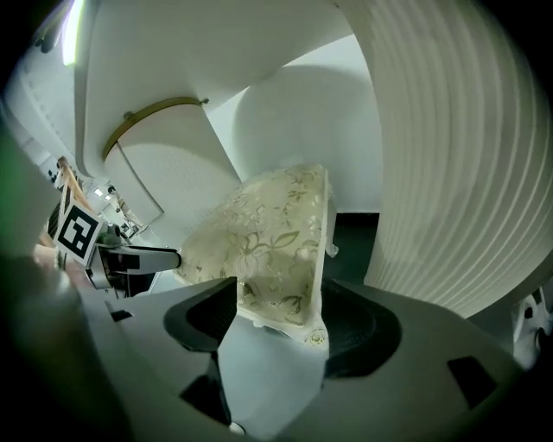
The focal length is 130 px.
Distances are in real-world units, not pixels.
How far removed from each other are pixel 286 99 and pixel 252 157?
305 mm

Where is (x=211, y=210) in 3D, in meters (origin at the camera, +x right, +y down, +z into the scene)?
(-0.190, -0.024, 0.353)

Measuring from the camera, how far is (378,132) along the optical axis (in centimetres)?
31.8

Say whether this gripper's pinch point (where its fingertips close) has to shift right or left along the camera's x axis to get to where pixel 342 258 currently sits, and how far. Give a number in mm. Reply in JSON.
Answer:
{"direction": "right", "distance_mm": 282}

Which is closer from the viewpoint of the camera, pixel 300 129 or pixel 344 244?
pixel 300 129

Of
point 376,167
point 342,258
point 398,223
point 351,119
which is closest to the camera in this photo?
point 398,223

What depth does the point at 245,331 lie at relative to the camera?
409 millimetres

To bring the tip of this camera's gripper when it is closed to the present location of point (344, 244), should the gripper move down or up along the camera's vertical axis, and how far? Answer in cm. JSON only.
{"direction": "down", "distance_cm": 6.5}

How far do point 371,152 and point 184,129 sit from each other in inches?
23.21

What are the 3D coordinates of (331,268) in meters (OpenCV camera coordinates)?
(0.225, 0.206, 0.504)

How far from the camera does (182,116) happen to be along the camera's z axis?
254 mm

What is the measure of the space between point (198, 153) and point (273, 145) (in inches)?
12.91

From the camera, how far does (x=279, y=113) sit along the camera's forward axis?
1.371ft

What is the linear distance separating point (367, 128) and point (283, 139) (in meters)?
0.315

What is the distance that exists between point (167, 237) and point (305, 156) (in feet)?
1.917

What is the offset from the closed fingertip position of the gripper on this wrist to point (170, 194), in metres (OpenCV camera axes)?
(-0.264, -0.114, 0.170)

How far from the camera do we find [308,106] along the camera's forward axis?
363 millimetres

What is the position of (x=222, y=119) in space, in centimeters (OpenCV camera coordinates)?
(-26.2, -47.4, 51.0)

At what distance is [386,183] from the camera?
0.499 feet

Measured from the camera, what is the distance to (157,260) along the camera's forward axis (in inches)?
6.08

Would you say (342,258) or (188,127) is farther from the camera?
(342,258)

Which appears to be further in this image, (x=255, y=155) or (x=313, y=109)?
(x=255, y=155)

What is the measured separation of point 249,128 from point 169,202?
0.448 m

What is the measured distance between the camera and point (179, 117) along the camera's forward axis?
0.246 metres

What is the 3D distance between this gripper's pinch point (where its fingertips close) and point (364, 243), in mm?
554

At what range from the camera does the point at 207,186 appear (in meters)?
0.336

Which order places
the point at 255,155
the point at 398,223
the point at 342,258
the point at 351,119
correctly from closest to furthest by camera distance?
the point at 398,223
the point at 351,119
the point at 342,258
the point at 255,155
